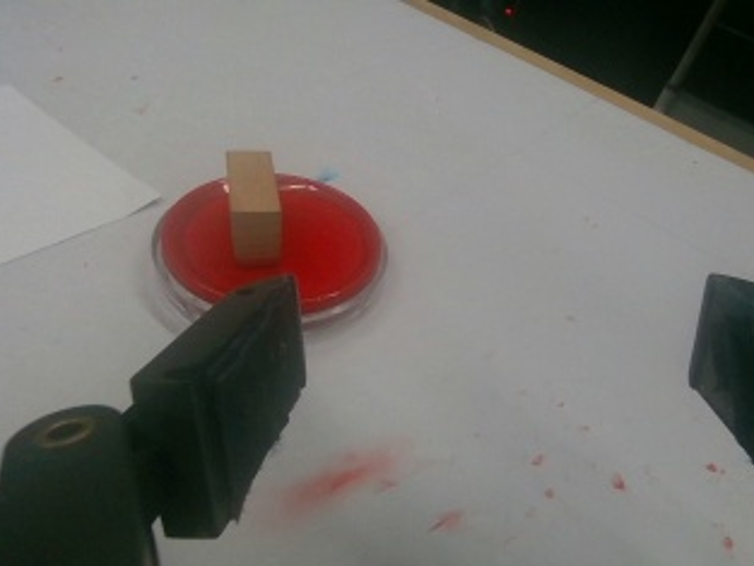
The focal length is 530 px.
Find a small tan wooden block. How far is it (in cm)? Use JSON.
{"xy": [256, 222], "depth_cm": 16.2}
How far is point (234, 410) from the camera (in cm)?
6.9
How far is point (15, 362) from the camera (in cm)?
14.5
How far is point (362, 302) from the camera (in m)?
0.183
